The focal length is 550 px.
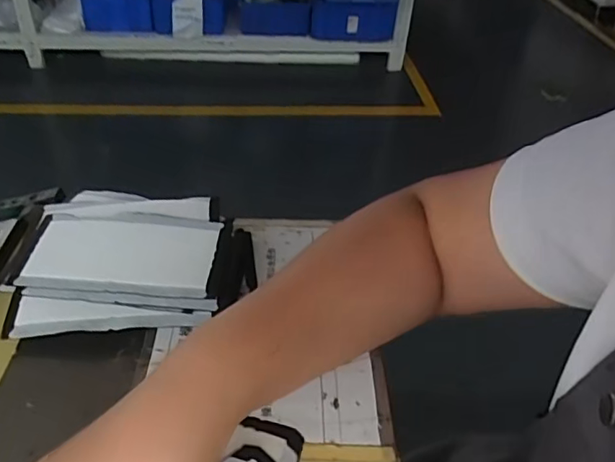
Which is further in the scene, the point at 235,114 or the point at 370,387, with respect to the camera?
the point at 235,114

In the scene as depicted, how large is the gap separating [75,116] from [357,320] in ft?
8.720

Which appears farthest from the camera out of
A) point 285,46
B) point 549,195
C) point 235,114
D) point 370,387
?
point 285,46

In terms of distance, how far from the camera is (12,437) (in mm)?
311

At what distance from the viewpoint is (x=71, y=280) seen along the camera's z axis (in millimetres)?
366

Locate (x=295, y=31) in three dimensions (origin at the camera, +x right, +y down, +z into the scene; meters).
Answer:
(-0.062, -0.989, 2.728)

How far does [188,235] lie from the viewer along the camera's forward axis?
1.291 feet

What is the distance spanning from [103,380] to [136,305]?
51mm

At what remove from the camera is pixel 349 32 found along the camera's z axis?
2.707 meters

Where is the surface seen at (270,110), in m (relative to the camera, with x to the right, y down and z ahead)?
(-0.168, -0.546, 2.493)

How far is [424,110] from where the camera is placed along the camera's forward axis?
2.677m

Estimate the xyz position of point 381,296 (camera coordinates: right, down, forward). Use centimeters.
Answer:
(4.1, 3.6, 31.0)

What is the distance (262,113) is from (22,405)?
226.2 centimetres

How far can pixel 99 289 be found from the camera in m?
0.363

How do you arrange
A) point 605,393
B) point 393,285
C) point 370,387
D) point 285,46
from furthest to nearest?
point 285,46, point 370,387, point 393,285, point 605,393

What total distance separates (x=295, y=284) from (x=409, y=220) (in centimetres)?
8.5

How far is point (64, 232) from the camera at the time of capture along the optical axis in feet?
1.283

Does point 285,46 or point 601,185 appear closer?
point 601,185

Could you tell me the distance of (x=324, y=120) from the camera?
2.616m

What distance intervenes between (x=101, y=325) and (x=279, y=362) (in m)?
0.158

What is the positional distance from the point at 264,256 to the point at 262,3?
100.89 inches

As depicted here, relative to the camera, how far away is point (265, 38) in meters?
2.815

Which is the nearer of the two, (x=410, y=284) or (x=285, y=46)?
(x=410, y=284)
